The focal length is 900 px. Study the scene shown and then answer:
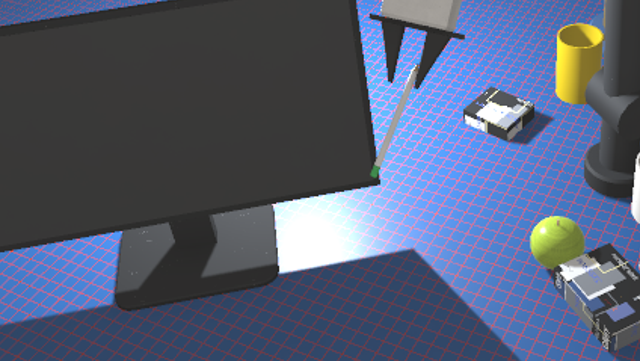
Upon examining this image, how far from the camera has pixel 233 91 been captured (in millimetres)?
1116

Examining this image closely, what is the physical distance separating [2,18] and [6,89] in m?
0.88

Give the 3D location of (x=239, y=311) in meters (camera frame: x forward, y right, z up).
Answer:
(1.205, -0.104, -0.171)

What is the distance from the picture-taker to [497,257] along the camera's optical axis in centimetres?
120.6

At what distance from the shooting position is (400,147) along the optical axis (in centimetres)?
140.7

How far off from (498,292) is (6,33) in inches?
26.43

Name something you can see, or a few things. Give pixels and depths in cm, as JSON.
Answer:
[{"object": "mug", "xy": [577, 61], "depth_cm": 136.8}, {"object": "box", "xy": [498, 114], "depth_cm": 138.8}]

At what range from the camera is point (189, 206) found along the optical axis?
1.23m

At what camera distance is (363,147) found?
119.3cm

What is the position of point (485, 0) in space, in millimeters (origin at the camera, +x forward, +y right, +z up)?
(1699, 320, 348)

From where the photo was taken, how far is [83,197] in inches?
47.34

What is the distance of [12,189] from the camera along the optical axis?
118.3 cm

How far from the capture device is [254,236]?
4.239 feet
